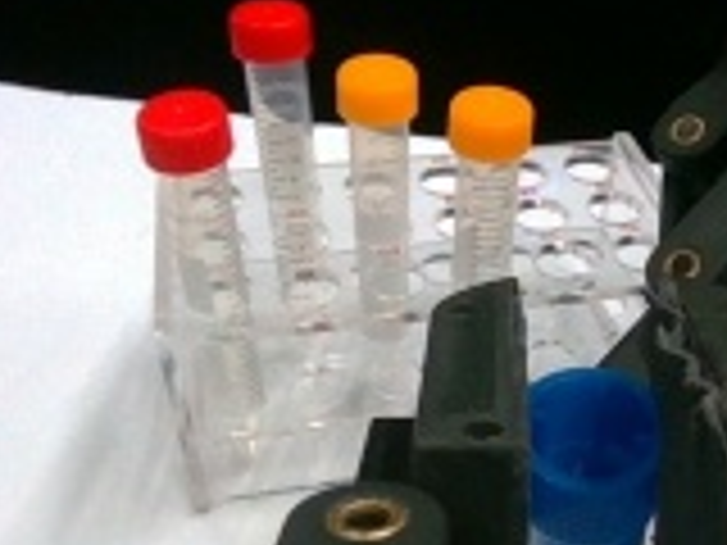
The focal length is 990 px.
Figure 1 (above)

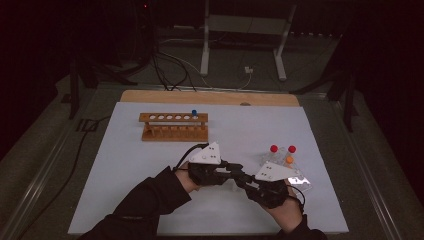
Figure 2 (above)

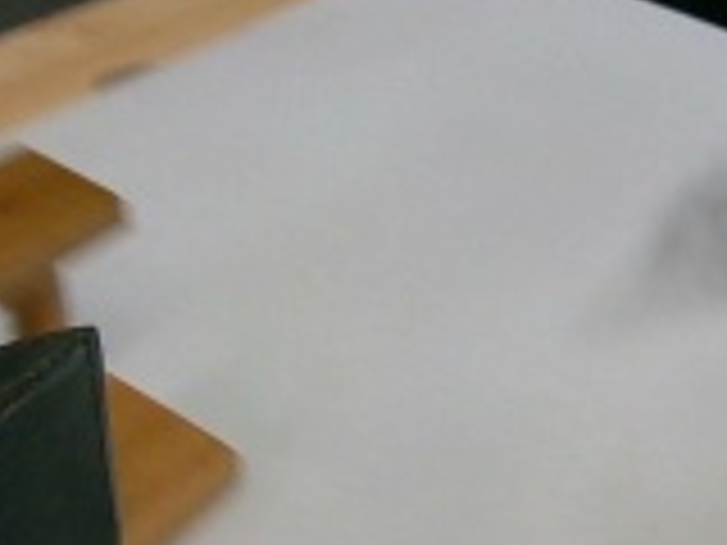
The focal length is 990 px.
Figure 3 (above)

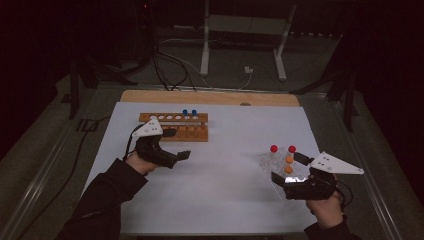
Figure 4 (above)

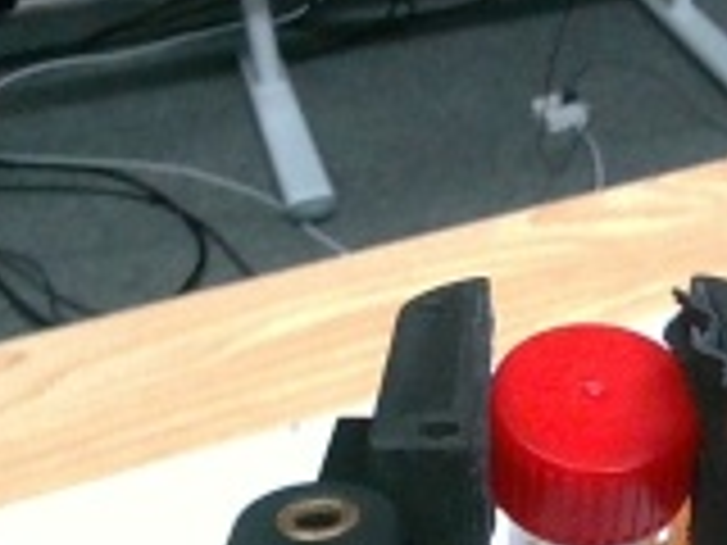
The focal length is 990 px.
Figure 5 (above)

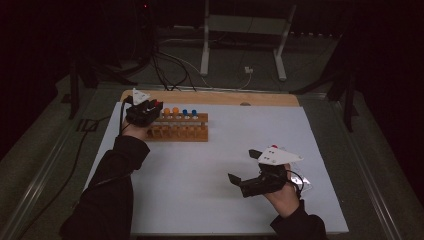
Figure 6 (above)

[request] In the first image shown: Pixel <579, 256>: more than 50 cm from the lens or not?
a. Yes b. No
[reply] b
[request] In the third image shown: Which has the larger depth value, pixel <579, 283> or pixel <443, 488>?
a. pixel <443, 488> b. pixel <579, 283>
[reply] b
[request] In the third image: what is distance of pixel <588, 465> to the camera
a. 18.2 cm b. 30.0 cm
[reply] b
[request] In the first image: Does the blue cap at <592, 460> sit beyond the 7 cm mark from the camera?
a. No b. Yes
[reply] b
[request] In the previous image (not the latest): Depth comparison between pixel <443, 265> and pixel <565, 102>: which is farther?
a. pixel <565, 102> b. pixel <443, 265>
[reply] a
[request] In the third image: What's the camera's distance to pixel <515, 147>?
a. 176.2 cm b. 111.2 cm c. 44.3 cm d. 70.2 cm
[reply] c
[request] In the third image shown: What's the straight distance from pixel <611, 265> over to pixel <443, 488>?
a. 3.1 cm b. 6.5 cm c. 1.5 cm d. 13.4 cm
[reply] d
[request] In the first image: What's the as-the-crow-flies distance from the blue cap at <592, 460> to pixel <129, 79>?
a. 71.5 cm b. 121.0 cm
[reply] b
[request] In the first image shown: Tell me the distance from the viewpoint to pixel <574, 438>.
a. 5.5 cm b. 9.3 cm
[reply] b
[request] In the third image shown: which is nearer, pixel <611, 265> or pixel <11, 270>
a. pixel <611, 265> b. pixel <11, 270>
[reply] b
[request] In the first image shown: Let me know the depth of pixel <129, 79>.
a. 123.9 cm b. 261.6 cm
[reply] a
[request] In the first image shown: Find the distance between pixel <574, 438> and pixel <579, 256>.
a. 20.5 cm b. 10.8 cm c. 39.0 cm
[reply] a
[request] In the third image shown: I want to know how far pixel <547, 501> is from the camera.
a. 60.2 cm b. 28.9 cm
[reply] b
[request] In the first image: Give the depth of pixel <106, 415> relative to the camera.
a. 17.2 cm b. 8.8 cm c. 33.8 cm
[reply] c
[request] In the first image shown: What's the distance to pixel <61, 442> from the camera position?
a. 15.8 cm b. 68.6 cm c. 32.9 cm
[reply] c
